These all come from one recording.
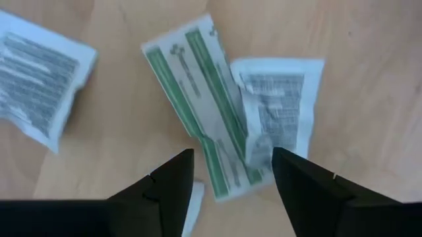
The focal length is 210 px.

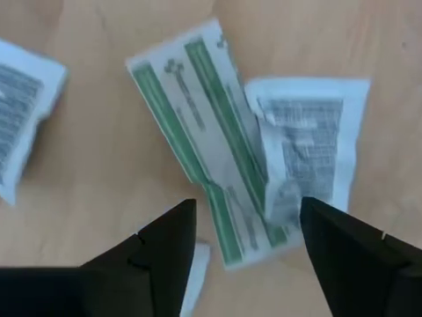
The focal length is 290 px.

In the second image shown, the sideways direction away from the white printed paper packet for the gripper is right.
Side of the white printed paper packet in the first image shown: left.
